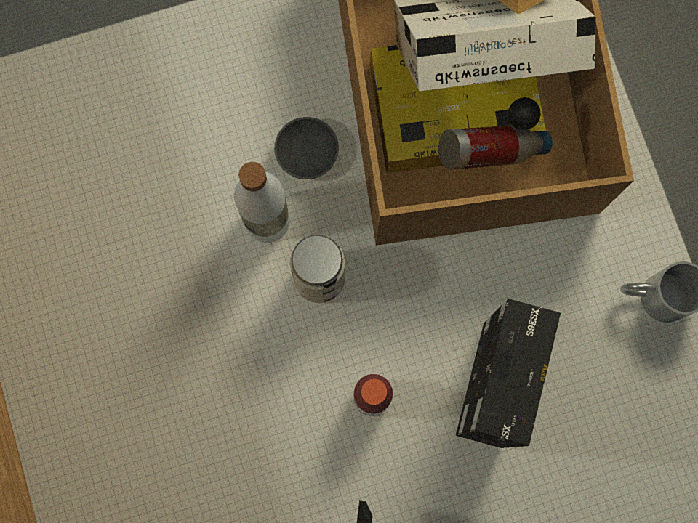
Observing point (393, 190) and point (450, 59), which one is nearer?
point (450, 59)

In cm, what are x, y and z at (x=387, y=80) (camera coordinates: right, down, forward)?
(5.0, -23.4, 137.6)

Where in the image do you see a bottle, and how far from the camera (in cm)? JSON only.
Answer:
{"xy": [261, 203], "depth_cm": 123.9}

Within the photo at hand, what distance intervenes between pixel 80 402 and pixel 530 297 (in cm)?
59.6

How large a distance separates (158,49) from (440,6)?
39.9 cm

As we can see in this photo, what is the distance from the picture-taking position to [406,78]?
1.376 metres

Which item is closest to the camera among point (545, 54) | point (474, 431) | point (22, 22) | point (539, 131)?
point (474, 431)

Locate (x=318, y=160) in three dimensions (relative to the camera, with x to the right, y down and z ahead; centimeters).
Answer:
(-4.0, -13.4, 141.9)

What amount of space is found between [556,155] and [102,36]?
0.635 metres

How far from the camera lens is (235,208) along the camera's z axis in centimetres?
141.1

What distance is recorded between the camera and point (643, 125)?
228.8 cm

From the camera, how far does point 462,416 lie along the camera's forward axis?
132.8 centimetres

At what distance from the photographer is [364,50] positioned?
1.449 m

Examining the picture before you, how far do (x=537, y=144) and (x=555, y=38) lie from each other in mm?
150

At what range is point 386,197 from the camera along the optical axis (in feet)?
4.631

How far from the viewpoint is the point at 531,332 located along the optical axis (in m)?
1.169

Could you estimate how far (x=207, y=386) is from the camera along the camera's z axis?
1368mm

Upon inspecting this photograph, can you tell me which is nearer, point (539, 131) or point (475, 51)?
point (475, 51)

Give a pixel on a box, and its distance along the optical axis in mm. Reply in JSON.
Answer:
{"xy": [491, 41], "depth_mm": 1216}
